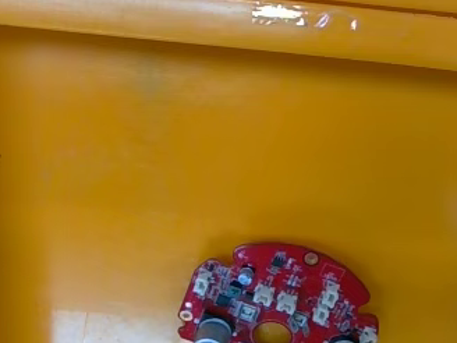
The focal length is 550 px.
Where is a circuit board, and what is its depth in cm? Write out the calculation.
Position in the image: (314, 300)
Edges: (180, 317), (375, 317)
Apparent size = 375 - 180 = 195 px
Real size ≈ 9.2 cm
Depth = focal length × real size / apparent size = 550 × 9.2 / 195 = 25.9 cm
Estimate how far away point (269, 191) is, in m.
0.244
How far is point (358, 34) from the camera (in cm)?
16.0
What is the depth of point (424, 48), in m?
0.163
